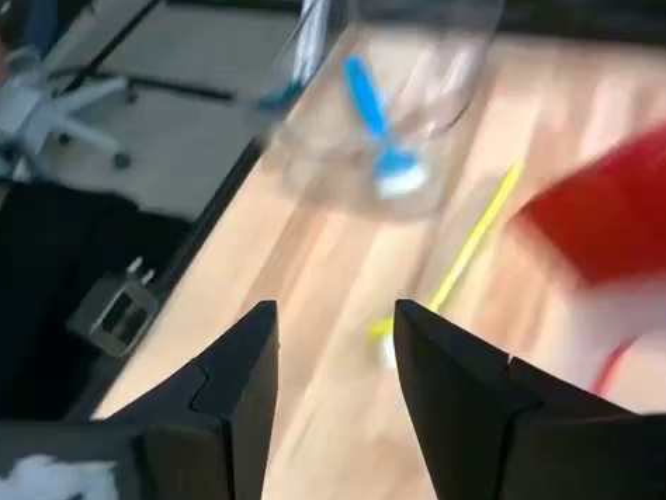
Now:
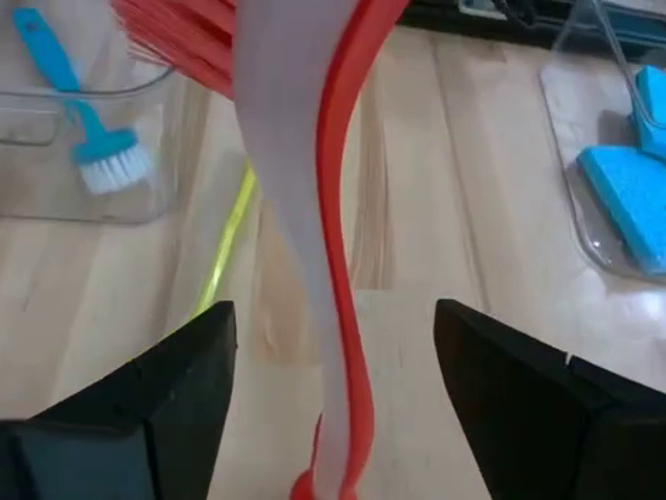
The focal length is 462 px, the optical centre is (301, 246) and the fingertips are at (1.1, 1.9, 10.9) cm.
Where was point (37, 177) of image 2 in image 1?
[348, 185]
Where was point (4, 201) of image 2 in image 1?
[324, 197]
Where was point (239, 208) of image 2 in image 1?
[482, 227]
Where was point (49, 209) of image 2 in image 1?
[350, 206]
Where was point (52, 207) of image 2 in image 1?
[352, 204]
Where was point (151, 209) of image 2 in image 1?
[418, 211]
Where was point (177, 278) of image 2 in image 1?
[428, 266]
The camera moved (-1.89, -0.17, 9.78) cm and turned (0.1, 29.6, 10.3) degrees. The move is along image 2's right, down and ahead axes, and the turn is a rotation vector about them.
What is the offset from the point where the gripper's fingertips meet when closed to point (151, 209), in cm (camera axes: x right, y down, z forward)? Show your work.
In image 1: (418, 211)
Lens distortion: small, but the point shifts too little to triangulate reliably
Estimated depth ≈ 27.5 cm
Right of the camera = (x − centre x) × depth / focal length = (151 − 301) × 27.5 / 462 = -8.9 cm
Down from the camera = (y − centre y) × depth / focal length = (209 − 246) × 27.5 / 462 = -2.2 cm
Offset = (right, down, depth) − fingertips = (-8.9, -2.2, 27.5) − (1.1, 1.9, 10.9) = (-10.0, -4.1, 16.6) cm
Between the fingers? no
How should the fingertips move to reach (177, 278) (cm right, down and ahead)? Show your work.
In image 1: (428, 266)
Lens distortion: small, but the point shifts too little to triangulate reliably
Estimated depth ≈ 25.9 cm
Right of the camera = (x − centre x) × depth / focal length = (177 − 301) × 25.9 / 462 = -7.0 cm
Down from the camera = (y − centre y) × depth / focal length = (278 − 246) × 25.9 / 462 = 1.8 cm
Offset = (right, down, depth) − fingertips = (-7.0, 1.8, 25.9) − (1.1, 1.9, 10.9) = (-8.1, -0.1, 15.0) cm
Between the fingers? no
